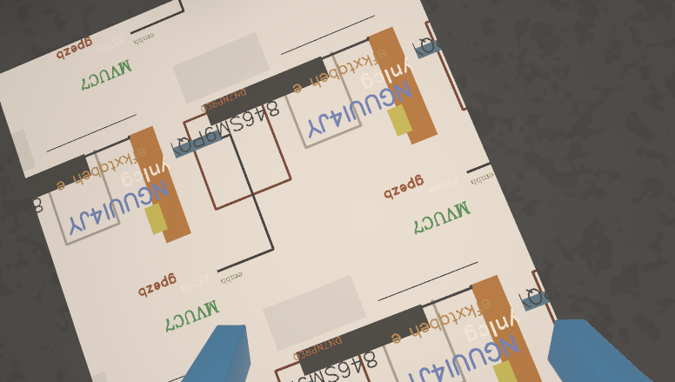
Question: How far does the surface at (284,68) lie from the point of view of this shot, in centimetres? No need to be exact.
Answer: 18 centimetres

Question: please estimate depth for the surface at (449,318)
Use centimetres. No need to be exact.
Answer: 17 centimetres

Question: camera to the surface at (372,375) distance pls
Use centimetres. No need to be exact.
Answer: 17 centimetres

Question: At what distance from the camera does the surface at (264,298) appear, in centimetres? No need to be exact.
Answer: 18 centimetres

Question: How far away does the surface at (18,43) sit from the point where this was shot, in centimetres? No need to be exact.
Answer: 19 centimetres

